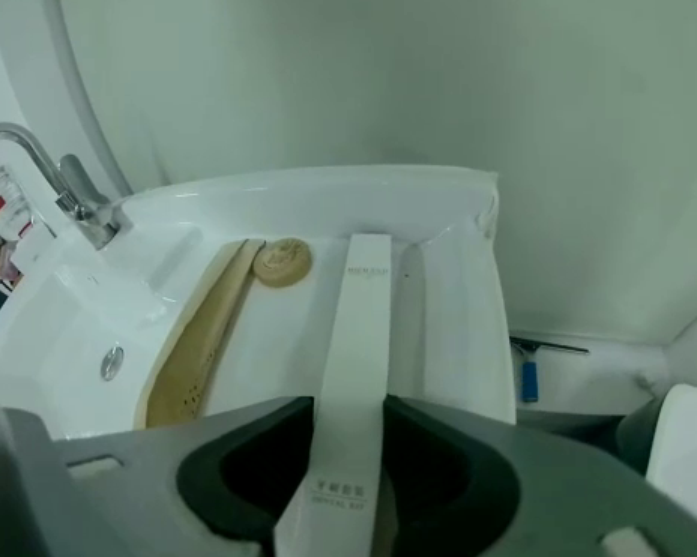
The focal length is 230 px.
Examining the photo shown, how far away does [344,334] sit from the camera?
113 millimetres

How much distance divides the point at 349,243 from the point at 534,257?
0.321 meters

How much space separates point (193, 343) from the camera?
12.3 centimetres

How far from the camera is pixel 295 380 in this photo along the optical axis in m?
0.121

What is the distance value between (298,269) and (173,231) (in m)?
0.185

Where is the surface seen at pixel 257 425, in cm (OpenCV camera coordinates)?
(-3.1, 4.9, 6.5)

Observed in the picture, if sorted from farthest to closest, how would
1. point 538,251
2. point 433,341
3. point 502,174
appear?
point 538,251 > point 502,174 > point 433,341

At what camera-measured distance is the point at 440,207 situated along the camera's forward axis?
0.500 feet

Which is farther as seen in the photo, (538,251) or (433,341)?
(538,251)

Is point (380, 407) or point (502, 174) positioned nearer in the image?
point (380, 407)

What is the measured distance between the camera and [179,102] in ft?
0.879

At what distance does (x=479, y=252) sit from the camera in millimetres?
134

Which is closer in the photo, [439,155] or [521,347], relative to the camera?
[439,155]

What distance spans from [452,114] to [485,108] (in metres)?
0.038

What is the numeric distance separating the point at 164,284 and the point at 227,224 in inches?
3.41

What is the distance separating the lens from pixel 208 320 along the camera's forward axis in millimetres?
138

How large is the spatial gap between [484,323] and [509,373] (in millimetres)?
28

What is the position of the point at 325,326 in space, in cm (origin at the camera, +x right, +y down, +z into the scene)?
(-1.5, 3.1, 14.3)

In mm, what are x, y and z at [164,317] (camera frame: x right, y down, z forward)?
(-164, 34, 168)

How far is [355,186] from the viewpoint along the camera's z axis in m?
0.163

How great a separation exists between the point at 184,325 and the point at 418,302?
0.493 feet

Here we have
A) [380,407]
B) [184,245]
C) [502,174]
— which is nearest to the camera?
[380,407]

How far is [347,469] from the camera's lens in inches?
3.24
